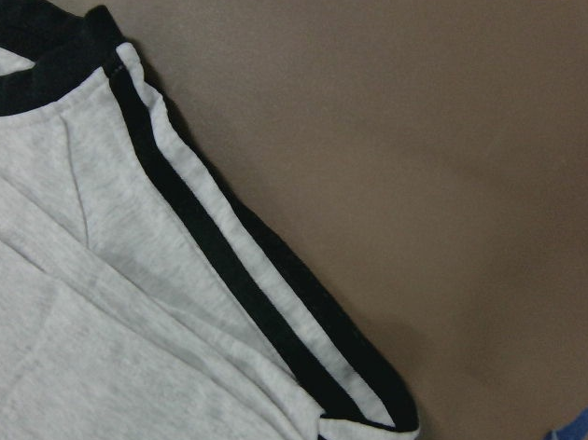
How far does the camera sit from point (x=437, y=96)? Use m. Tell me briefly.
Point (x=437, y=96) appears at a camera distance of 0.17 m.
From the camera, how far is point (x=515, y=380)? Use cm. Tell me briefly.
The estimated depth of point (x=515, y=380) from the camera is 16 cm.
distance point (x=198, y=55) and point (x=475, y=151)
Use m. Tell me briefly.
The distance of point (x=198, y=55) from point (x=475, y=151) is about 0.12 m.
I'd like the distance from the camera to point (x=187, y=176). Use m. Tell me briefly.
The z-distance from the camera to point (x=187, y=176) is 0.19 m.
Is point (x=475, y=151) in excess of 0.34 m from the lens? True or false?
false
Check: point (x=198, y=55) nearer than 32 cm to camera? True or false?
true
